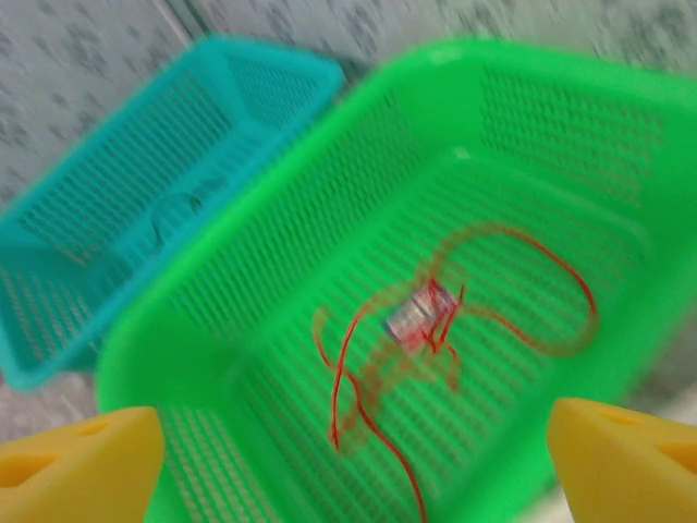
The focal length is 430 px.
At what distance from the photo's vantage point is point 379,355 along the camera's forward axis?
312 millimetres

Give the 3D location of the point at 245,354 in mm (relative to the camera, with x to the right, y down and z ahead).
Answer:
(-87, 77, 352)

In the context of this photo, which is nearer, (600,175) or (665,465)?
(665,465)

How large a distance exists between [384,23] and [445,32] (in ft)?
0.197

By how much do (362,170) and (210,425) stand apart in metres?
0.227

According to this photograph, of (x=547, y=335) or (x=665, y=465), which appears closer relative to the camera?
(x=665, y=465)

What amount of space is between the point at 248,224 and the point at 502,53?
22.2cm

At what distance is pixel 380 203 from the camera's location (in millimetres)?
376

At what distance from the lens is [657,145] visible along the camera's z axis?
250 millimetres

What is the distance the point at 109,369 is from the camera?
278 millimetres

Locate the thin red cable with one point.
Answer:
(451, 315)

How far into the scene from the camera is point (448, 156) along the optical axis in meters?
0.383

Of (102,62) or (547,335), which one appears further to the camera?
(102,62)

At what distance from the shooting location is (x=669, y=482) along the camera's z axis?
0.198 ft

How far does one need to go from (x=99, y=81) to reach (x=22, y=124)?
0.307 feet

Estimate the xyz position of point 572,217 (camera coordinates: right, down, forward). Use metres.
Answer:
(0.164, -0.033, 0.312)

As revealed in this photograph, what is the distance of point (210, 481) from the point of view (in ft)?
0.829

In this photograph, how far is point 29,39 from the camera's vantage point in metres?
0.423
